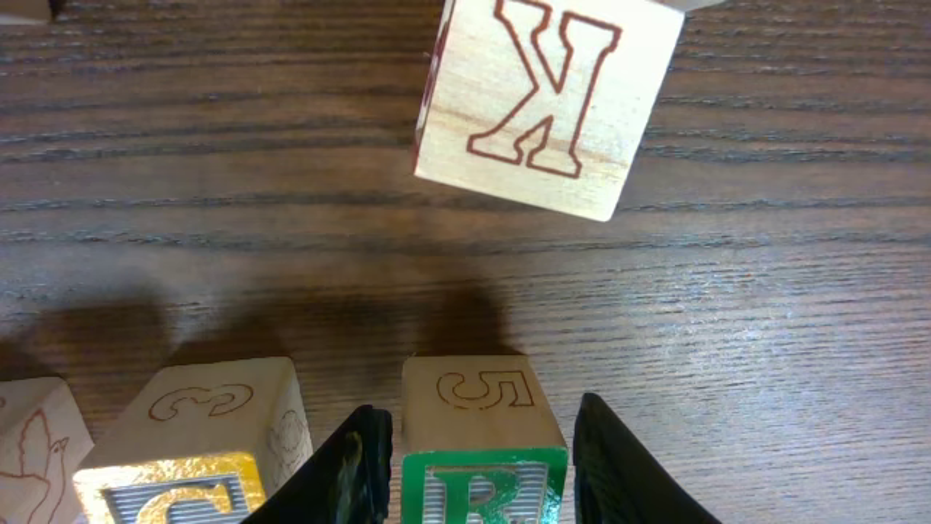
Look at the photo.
Question: I want to touch the cube at pixel (547, 70). How should I move, in my own frame?
Answer: 1.2 centimetres right, 6.8 centimetres up and 0.4 centimetres back.

Question: Find: distance between gripper tips and the block at pixel (486, 460).
Answer: 1.6 centimetres.

